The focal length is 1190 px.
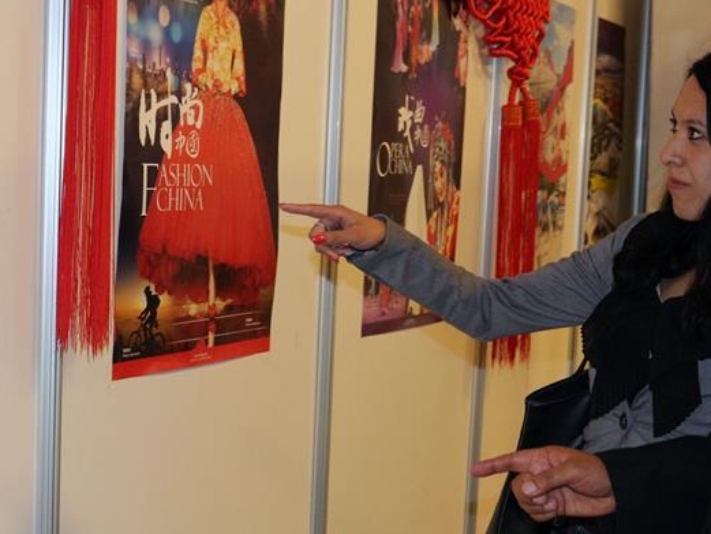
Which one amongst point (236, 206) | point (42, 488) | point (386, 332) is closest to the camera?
point (42, 488)

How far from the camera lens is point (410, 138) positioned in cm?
264

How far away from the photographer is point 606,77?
3.86 m

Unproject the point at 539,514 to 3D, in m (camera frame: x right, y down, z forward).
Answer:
(0.26, 0.35, 1.71)

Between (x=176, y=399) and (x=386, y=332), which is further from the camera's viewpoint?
(x=386, y=332)

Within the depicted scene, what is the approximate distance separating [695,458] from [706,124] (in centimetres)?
50

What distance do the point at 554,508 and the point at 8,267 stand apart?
84 centimetres

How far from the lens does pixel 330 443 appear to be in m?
2.46

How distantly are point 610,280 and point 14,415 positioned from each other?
1.02m

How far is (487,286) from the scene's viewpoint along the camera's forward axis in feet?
7.04

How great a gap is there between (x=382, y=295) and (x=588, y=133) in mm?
1401

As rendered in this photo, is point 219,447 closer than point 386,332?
Yes

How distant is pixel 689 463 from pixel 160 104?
96cm

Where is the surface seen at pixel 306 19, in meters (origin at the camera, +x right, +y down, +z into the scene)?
(-0.09, -0.46, 2.21)

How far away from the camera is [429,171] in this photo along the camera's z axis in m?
2.74

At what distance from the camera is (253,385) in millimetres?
2162

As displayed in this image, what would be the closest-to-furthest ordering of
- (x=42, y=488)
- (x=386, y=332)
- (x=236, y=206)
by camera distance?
(x=42, y=488) → (x=236, y=206) → (x=386, y=332)

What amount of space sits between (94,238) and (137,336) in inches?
9.8

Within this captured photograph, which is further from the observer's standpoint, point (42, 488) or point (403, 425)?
point (403, 425)

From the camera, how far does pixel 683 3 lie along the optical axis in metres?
3.78

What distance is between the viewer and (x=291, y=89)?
2192 millimetres

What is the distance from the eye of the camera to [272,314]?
2.20m

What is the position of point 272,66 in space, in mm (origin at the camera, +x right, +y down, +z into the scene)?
(-149, -359, 2115)
